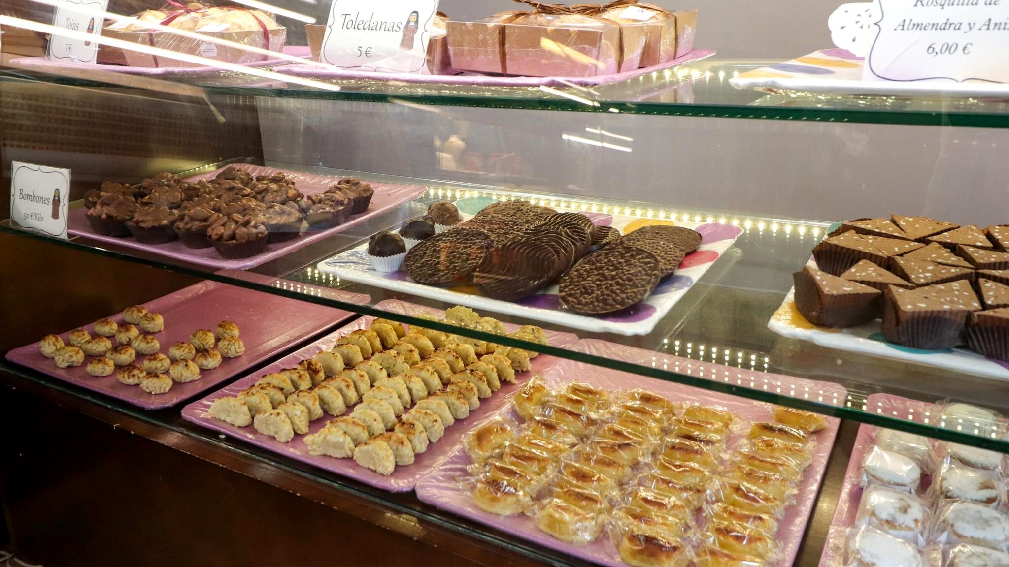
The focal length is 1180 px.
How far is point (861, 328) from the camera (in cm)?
75.8
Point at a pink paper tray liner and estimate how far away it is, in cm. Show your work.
Location: (489, 79)
Edges: (278, 71), (713, 52)
Span in the image = √((713 − 278)² + (71 − 52)²) = 435 px
Real span ≈ 31.9 cm
Depth = focal length × real span ÷ span in the image = 1180 × 31.9 ÷ 435 = 86.5 cm
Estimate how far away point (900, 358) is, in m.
0.73
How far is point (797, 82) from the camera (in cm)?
76.1
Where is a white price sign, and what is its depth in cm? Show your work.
Location: (39, 198)
Edges: (21, 161), (55, 237)
Span in the image = √((55 − 21)² + (237 − 161)²) = 83 px
Real span ≈ 7.5 cm
Depth = focal length × real span ÷ span in the image = 1180 × 7.5 ÷ 83 = 106.6 cm
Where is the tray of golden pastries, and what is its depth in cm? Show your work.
Location: (644, 466)
Edges: (417, 484), (825, 463)
Span in the image = √((825 − 417)² + (484 − 463)²) = 409 px
Real span ≈ 31.8 cm
Depth = focal length × real span ÷ span in the image = 1180 × 31.8 ÷ 409 = 91.7 cm
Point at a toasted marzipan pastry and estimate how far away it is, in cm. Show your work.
Location: (744, 518)
Edges: (708, 509), (777, 527)
Span in the image = √((777 − 708)² + (527 − 509)²) = 71 px
Real span ≈ 5.2 cm
Depth = focal length × real span ÷ span in the image = 1180 × 5.2 ÷ 71 = 86.4 cm
